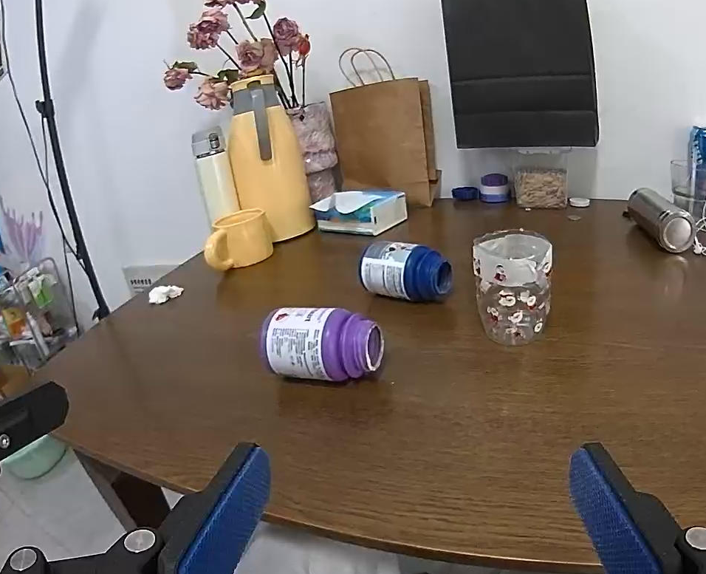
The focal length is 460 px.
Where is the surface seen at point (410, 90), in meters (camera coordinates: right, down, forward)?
(0.101, -0.386, 0.826)

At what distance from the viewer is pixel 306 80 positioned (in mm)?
941

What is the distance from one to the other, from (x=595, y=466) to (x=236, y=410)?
1.128 feet

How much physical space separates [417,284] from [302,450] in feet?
0.739

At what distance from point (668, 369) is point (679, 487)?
0.448 ft

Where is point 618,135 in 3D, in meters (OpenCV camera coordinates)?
(0.502, -0.308, 0.740)

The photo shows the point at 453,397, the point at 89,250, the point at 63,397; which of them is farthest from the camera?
the point at 89,250

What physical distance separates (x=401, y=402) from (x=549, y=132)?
56.5 centimetres

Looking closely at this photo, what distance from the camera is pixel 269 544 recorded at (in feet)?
1.279

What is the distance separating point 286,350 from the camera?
1.245 ft

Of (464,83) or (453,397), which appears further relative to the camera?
(464,83)

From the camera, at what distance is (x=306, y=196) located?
2.745 feet

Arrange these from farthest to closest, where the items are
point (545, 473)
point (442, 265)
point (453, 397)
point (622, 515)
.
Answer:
1. point (442, 265)
2. point (453, 397)
3. point (545, 473)
4. point (622, 515)

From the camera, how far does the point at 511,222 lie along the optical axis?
729 mm

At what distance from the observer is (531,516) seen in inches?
8.98

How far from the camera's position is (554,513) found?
0.225m

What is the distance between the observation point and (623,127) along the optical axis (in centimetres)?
72.8

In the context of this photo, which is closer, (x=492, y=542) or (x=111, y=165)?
(x=492, y=542)

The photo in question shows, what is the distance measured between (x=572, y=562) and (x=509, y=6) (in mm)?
775

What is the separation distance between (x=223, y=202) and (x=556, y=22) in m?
0.646

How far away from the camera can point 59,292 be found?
1725mm

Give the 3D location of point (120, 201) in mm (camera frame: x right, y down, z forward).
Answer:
(-790, -295, 1370)

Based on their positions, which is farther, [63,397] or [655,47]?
[655,47]
